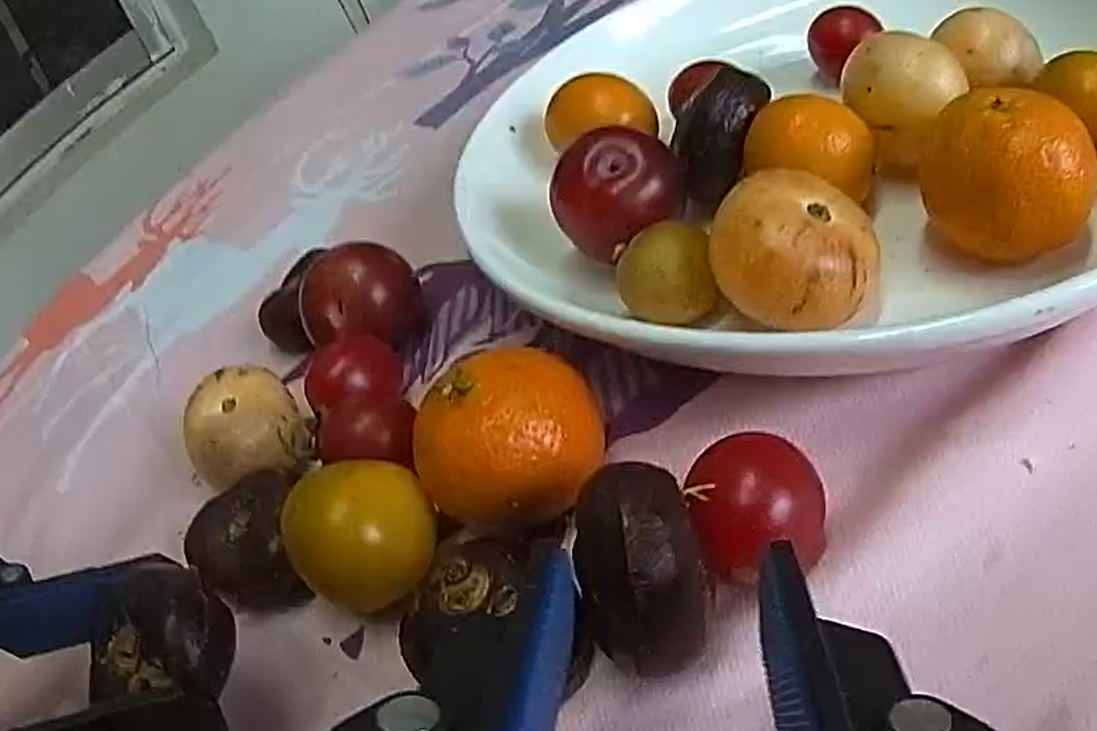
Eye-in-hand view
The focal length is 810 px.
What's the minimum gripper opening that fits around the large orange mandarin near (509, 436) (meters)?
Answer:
Somewhere near 0.044m.
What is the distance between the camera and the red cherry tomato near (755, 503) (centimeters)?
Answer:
It's 15.0cm away.
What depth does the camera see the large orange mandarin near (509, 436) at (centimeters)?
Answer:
The camera is 17.2cm from the large orange mandarin near (509, 436).
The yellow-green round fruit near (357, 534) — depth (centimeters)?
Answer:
16.9cm.
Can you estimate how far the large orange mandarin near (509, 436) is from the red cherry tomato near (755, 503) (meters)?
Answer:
Estimated: 0.056m.
